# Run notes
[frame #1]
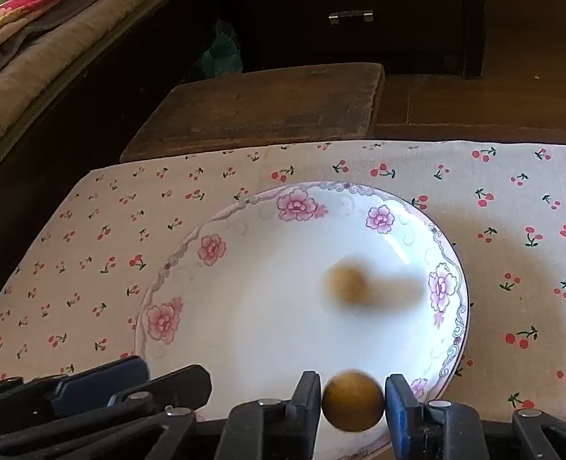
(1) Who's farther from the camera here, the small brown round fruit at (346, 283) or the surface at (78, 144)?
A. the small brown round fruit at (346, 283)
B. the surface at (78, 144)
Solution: B
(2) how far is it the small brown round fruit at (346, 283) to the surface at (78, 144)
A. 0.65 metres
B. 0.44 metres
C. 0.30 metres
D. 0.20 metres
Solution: B
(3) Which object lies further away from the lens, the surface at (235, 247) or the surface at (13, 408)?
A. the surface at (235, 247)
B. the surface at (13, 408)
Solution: A
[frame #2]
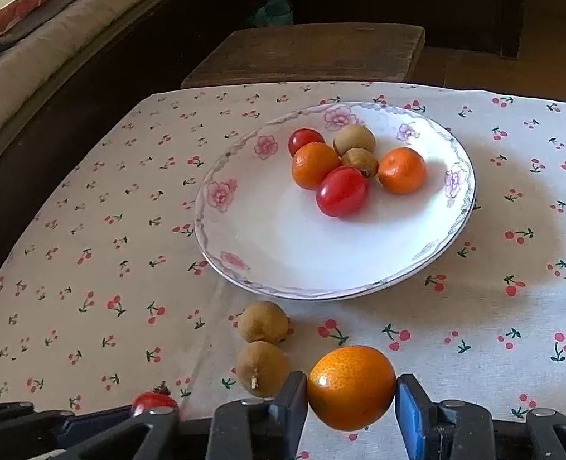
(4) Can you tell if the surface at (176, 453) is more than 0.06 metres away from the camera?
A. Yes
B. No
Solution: A
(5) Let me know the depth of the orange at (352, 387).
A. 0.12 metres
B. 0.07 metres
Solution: A
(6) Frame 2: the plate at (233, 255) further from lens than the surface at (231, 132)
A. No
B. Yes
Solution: A
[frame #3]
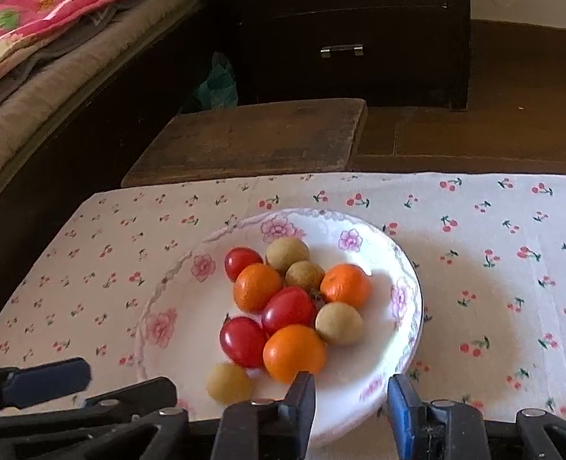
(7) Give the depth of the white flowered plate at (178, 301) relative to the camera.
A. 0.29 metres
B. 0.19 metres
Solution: A
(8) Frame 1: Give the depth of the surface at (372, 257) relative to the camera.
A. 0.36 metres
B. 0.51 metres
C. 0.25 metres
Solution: C
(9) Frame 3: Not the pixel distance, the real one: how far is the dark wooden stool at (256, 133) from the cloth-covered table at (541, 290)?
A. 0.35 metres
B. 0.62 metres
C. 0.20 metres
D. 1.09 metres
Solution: A
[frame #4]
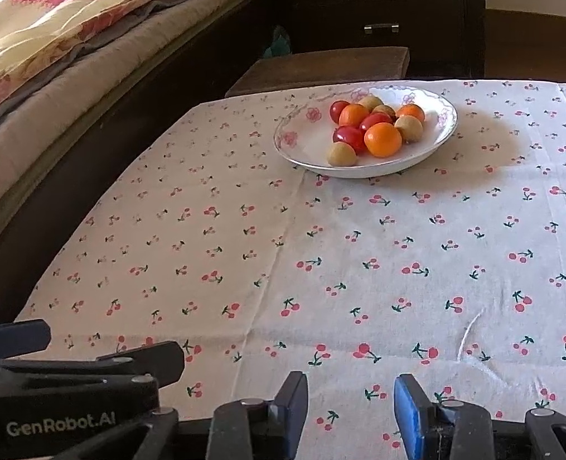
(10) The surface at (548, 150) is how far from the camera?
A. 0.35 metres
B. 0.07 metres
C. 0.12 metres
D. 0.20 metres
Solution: A
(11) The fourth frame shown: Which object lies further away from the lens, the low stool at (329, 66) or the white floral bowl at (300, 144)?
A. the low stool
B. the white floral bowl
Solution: A
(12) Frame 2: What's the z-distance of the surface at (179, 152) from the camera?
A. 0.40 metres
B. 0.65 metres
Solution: A
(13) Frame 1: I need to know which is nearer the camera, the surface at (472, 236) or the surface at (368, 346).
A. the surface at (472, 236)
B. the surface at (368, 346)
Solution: B
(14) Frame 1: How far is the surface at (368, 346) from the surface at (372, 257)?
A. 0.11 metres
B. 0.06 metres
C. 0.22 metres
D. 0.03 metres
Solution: B
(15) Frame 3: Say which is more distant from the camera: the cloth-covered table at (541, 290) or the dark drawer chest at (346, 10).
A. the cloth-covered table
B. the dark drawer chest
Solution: B
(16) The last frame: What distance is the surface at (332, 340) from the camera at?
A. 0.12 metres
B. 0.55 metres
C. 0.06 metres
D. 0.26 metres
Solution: D
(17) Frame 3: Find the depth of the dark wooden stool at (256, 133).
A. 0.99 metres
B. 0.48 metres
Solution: B
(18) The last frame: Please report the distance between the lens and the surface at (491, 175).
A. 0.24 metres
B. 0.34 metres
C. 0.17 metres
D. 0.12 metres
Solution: B
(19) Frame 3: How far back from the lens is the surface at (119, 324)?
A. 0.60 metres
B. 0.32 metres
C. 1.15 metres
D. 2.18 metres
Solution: B
